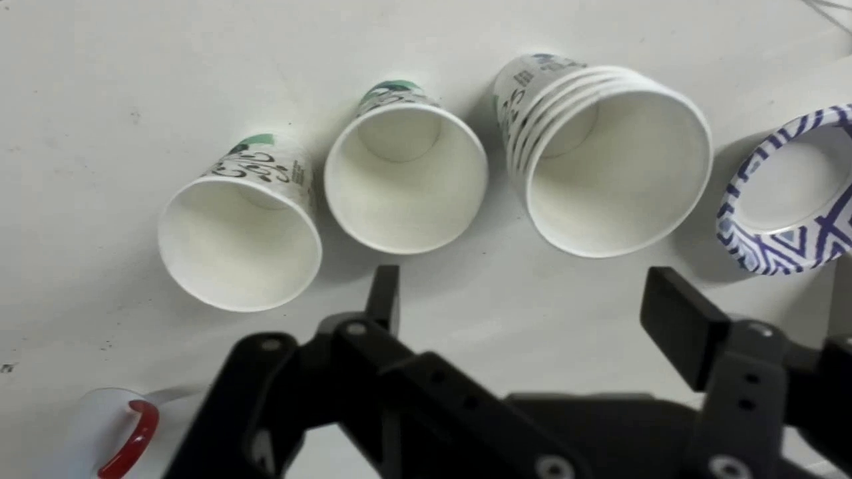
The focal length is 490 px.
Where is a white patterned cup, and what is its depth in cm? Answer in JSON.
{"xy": [241, 245], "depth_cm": 33.1}
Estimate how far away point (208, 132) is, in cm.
34.3
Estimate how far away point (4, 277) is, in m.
0.391
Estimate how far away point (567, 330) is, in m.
0.483
